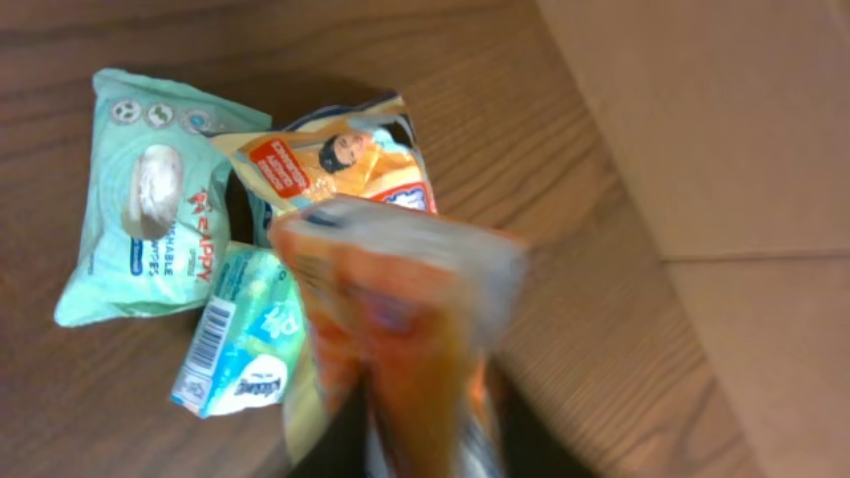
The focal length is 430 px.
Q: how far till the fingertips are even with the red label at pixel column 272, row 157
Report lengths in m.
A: About 0.122 meters.
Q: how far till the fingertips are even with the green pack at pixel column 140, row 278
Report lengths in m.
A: About 0.087 meters.
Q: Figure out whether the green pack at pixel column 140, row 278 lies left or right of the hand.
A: Left.
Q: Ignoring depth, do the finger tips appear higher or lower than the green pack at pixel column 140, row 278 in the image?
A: Lower.
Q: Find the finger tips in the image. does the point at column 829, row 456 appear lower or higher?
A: Lower.
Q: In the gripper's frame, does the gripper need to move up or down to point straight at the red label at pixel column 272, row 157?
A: Up.
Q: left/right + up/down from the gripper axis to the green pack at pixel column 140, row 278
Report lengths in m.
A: Left: 0.121 meters, down: 0.021 meters.
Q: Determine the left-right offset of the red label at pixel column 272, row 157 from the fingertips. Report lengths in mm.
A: Left: 69 millimeters.
